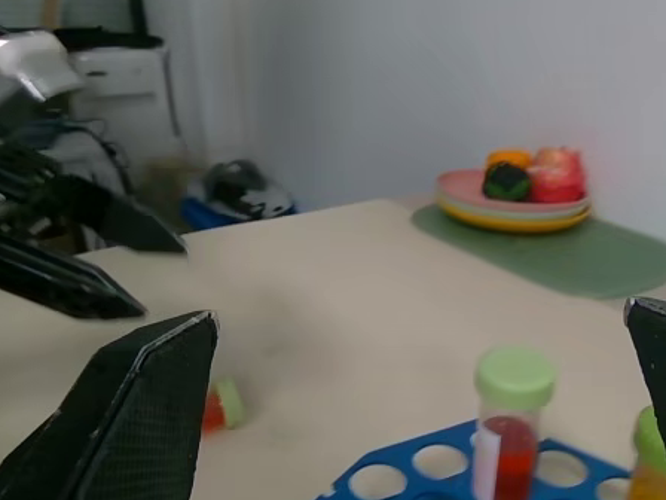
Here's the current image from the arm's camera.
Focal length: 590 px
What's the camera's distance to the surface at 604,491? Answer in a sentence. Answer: I'd estimate 27.8 centimetres.
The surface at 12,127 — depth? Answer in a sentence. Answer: The camera is 28.6 centimetres from the surface at 12,127.
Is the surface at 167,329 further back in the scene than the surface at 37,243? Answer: no
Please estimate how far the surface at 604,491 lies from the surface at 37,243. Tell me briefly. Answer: Approximately 30.3 centimetres.
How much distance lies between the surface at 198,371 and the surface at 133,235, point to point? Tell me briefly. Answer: About 27.7 centimetres.
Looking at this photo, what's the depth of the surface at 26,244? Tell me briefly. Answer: Close to 28.8 centimetres.
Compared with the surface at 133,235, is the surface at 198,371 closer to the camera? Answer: yes
